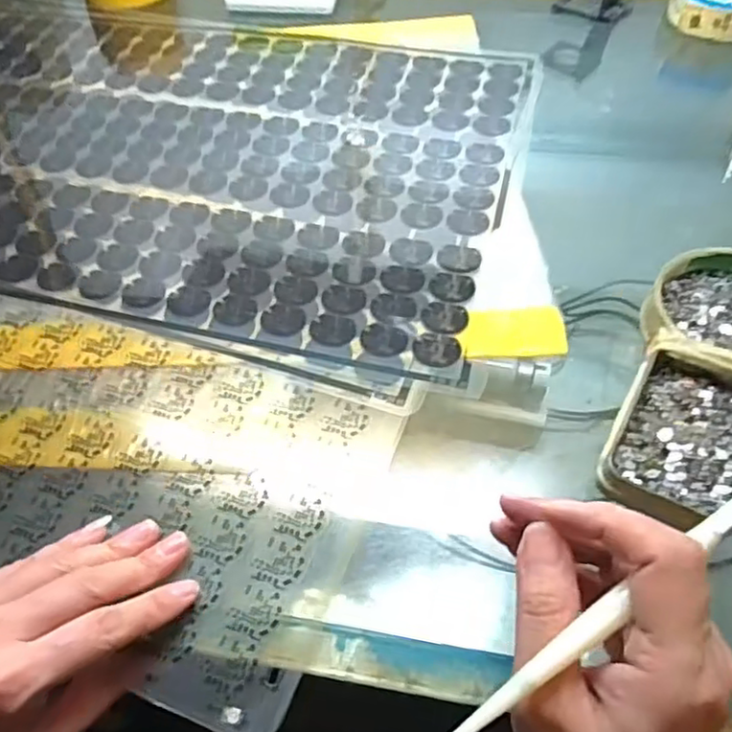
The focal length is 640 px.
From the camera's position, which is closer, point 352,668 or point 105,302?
point 352,668

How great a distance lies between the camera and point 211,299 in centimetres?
38.2

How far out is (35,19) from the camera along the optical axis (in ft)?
2.006

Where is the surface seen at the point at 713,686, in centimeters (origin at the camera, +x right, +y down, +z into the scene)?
(10.2, 9.6, 19.3)

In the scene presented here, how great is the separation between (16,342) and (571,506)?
30.9 cm

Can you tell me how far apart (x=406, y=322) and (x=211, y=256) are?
0.131m

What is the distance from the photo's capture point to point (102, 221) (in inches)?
16.81

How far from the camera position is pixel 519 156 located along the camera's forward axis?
48.0cm

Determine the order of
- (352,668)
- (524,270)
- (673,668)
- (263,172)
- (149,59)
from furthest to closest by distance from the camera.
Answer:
(149,59)
(263,172)
(524,270)
(352,668)
(673,668)

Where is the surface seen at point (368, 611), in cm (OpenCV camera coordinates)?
(0.1, 10.9, 27.4)

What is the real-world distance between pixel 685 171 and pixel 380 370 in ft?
1.941

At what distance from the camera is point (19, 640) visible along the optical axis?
0.707 ft

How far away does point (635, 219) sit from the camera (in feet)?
2.404

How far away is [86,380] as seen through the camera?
341 mm

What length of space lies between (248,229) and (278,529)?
0.699ft

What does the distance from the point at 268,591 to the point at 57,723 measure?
0.101m

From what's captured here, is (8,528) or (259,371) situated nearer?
(8,528)

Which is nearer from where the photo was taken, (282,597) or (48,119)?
(282,597)

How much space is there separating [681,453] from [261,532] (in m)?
0.200

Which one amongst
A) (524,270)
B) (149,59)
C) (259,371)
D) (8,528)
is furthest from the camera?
(149,59)

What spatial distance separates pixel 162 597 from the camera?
254mm

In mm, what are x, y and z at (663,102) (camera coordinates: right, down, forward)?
(287, -254, 713)

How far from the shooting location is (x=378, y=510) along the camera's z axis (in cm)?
29.9
